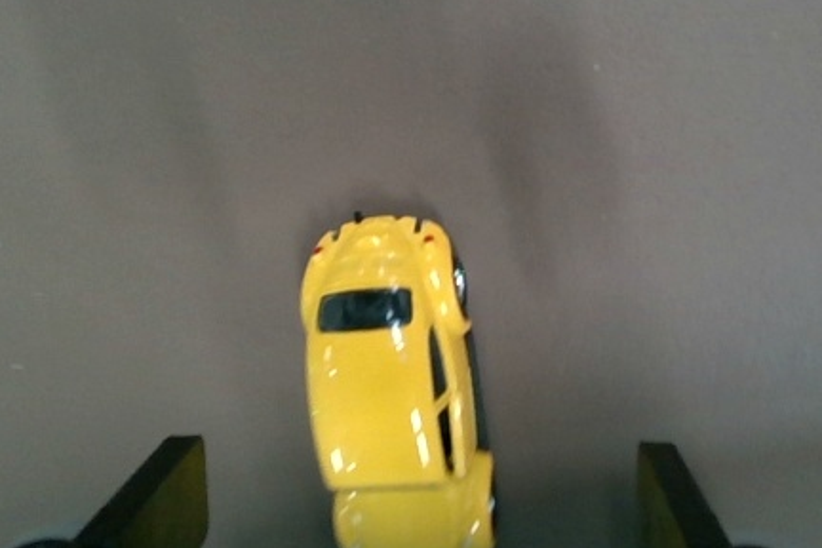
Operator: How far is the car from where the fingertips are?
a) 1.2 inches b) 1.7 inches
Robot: a) 1.2 inches
